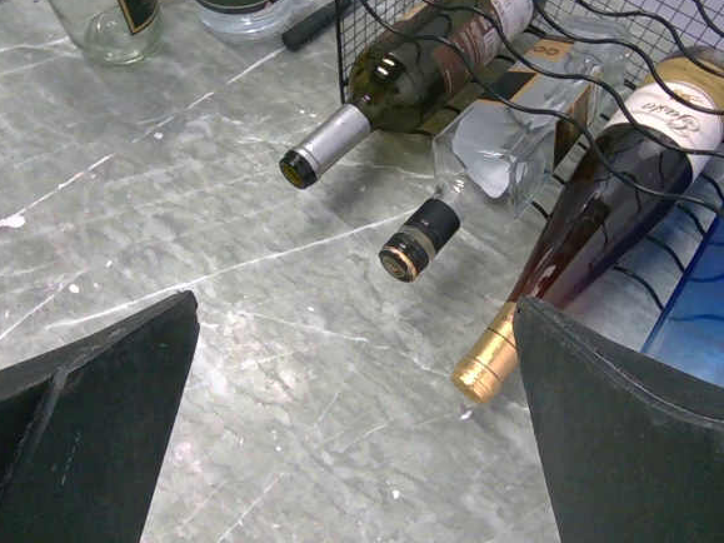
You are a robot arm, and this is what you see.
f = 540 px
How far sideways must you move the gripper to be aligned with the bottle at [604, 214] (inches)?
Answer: Right by 6.3 inches.
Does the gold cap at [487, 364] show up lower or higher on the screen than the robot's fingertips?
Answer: Lower.
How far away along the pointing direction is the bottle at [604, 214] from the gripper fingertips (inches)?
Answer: 6.5 inches.
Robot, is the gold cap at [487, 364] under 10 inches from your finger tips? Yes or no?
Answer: Yes.
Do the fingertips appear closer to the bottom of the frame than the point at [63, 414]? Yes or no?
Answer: No.
